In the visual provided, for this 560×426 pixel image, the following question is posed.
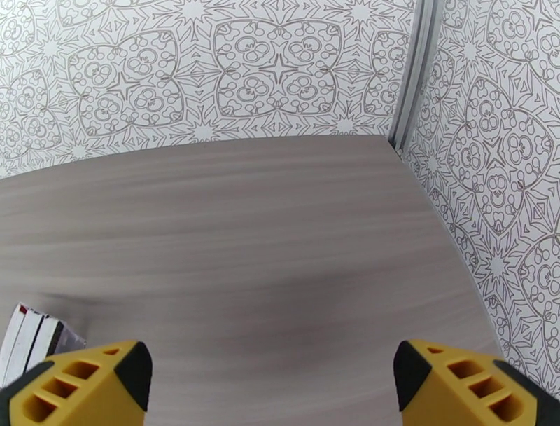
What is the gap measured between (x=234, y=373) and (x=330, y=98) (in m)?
0.42

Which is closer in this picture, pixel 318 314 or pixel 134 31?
pixel 318 314

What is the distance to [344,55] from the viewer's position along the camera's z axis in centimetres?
39.8

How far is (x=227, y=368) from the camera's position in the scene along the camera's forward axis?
224 mm

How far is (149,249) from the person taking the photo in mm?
305

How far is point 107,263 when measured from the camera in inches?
11.31

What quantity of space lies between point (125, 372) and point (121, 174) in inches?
15.08

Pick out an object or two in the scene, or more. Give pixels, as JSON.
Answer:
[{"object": "credit cards", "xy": [32, 333]}]

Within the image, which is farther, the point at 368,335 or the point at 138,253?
the point at 138,253

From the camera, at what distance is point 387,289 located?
0.928 feet

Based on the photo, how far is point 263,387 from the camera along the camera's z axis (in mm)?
215

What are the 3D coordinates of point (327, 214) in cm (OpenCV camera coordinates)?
(6.0, -0.4, 35.2)

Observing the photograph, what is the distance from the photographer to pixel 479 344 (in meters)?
0.23

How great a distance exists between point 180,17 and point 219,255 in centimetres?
32.4

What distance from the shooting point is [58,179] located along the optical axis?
37.8 centimetres

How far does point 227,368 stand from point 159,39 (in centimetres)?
41.4

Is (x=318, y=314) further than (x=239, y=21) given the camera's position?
No

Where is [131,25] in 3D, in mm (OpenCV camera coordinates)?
(-205, -270, 304)
